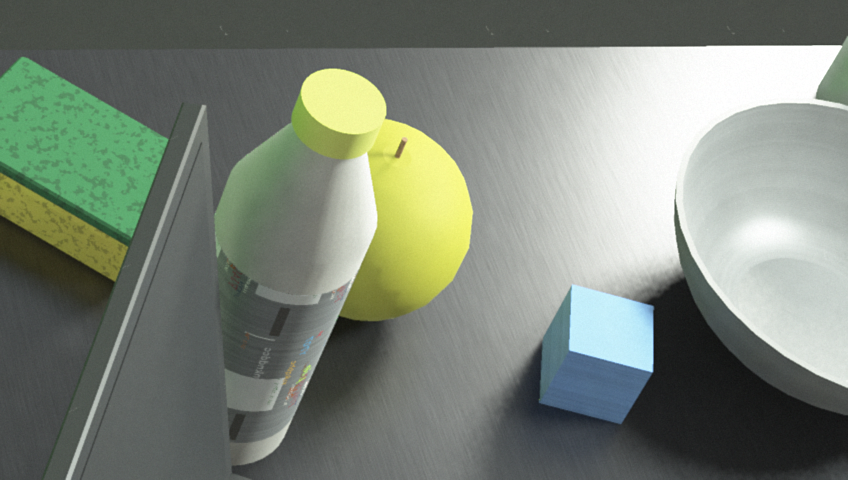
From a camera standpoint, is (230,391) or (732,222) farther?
(732,222)

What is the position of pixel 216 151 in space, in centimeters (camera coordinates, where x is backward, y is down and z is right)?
(-103.7, -3.8, -8.9)

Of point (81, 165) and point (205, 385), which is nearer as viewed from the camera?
point (205, 385)

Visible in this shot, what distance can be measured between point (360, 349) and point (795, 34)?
69.58 inches

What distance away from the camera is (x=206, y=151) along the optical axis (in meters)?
0.80

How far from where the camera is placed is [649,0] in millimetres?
2640

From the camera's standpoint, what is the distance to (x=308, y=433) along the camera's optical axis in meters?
0.95

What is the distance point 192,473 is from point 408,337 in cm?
18.3

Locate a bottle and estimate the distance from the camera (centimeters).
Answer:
(292, 252), 84.1 centimeters

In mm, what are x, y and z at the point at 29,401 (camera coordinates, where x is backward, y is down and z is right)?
(-922, 61, -150)

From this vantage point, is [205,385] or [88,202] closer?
[205,385]

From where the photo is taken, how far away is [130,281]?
0.73 metres

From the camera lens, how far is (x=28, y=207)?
965 millimetres

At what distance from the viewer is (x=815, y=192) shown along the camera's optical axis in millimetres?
1107

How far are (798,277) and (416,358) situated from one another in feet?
0.65

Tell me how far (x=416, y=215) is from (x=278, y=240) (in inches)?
4.72

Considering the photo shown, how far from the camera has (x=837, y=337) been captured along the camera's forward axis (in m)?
1.07

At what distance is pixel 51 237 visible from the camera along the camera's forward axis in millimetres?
970
